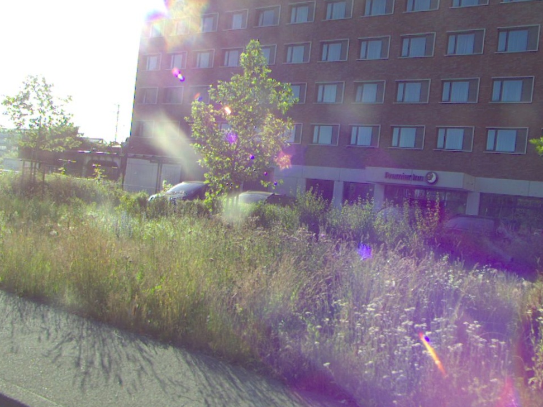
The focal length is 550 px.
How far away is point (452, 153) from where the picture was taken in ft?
116

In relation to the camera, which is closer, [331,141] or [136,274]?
[136,274]

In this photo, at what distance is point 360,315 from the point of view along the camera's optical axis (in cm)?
574

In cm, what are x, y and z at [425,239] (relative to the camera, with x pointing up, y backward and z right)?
(-79, -1246, 355)

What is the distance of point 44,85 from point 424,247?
15.8 meters

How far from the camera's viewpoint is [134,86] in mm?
53161

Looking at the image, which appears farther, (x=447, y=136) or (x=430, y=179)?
(x=447, y=136)

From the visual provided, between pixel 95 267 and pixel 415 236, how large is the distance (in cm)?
795

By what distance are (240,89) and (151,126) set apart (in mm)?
37339

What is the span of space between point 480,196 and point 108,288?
3129 centimetres

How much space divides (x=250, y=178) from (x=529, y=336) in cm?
1077

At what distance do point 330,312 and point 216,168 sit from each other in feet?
33.7

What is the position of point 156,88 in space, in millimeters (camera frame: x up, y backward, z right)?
(10171, -51570, -10496)

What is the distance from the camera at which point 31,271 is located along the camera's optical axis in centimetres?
710

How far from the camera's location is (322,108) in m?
41.1

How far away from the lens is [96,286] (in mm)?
6627

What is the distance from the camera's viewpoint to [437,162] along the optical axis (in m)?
35.8

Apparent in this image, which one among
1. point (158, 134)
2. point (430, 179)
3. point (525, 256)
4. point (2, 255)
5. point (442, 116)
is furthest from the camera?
point (158, 134)

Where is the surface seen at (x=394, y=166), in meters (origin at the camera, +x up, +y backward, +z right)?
(2.41, -37.45, 8.46)

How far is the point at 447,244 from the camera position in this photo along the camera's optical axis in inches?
496

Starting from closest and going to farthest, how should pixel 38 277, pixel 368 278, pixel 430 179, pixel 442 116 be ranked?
1. pixel 368 278
2. pixel 38 277
3. pixel 430 179
4. pixel 442 116

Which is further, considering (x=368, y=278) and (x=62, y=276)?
(x=62, y=276)

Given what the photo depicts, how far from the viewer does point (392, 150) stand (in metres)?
37.6
